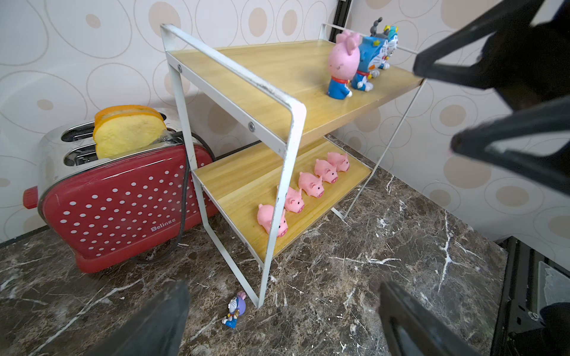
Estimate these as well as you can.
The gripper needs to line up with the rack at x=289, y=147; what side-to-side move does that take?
right 0.2 in
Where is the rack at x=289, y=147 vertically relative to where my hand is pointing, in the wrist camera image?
up 1.8 in
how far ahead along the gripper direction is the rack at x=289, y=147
2.5 in
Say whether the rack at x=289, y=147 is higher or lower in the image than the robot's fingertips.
higher
